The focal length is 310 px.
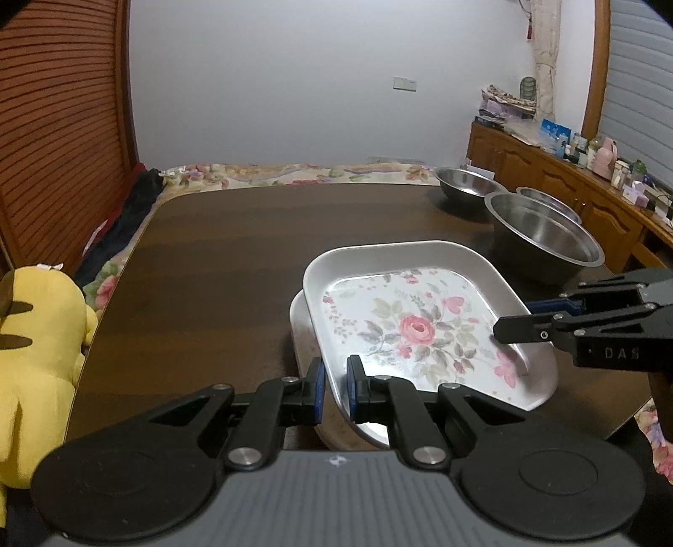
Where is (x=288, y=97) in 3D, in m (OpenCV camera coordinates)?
(-0.336, -1.269, 1.749)

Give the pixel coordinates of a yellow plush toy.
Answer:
[38,349]

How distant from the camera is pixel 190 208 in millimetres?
408

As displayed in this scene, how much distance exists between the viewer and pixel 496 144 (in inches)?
71.57

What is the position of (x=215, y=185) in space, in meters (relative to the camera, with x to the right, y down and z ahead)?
(-0.492, -0.417, 1.121)

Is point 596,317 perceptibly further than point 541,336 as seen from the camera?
No

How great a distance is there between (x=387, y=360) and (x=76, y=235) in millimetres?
926

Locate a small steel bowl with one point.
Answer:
(469, 187)

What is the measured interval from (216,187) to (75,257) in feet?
2.065

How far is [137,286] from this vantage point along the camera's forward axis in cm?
27.5

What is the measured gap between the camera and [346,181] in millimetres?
1262

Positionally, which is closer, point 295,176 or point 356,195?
point 356,195

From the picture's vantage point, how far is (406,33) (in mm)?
1547

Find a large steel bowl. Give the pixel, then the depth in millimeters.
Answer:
[543,234], 388 millimeters

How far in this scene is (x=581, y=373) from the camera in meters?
0.222

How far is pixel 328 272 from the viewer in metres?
0.214

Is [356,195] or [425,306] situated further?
[356,195]

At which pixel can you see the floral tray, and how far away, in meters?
(414, 326), 0.198 meters

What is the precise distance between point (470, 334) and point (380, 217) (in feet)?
0.826

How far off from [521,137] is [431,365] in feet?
6.755

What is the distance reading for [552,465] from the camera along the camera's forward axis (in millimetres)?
48
